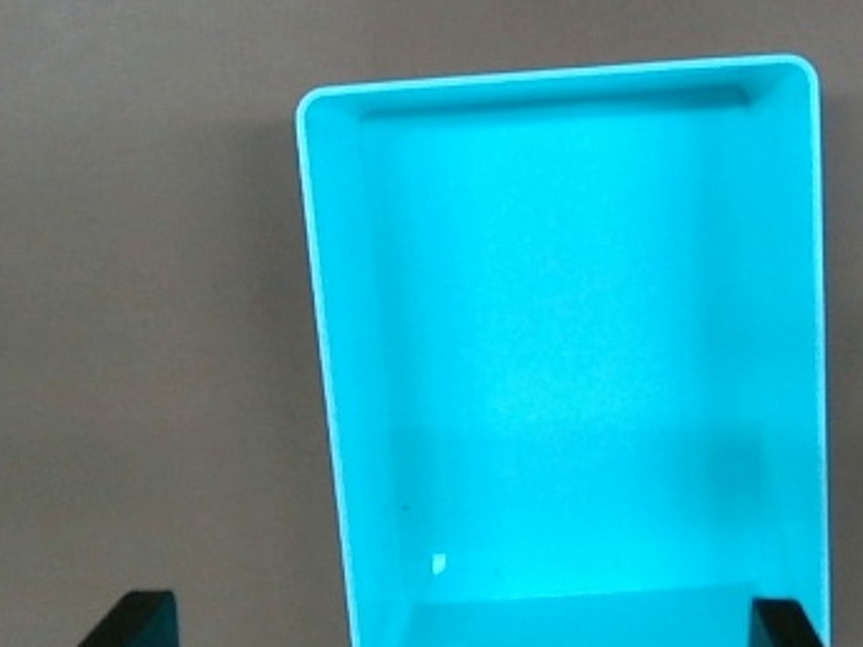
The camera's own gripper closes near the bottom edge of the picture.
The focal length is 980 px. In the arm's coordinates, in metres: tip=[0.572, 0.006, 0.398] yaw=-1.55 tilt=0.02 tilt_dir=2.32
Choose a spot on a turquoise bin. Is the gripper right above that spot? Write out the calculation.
Turquoise bin: at (567, 260)
Where the gripper would land: (519, 279)
Gap right in the picture ≈ 0.027 m
Gap up in the picture ≈ 0.010 m
Picture right, in the arm's axes = (cos(yaw), sin(yaw)) = (cos(-1.55), sin(-1.55)) = (0.021, -1.000)
Picture up, in the arm's axes = (-sin(yaw), cos(yaw)) = (1.000, 0.021)
Move = gap right × picture right + gap up × picture up = 0.027 × (0.021, -1.000) + 0.010 × (1.000, 0.021) = (0.011, -0.027) m
Goal = tip + move = (0.572, 0.006) + (0.011, -0.027) = (0.583, -0.021) m
Length of the move = √(0.011² + (-0.027)²) = 0.029 m
Lined up (within 0.02 m)? 0.029 ≥ 0.02, so no
